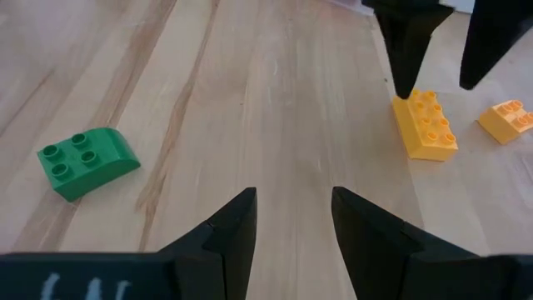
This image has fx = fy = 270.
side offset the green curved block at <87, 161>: 4 in left
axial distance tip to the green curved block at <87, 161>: 2 in
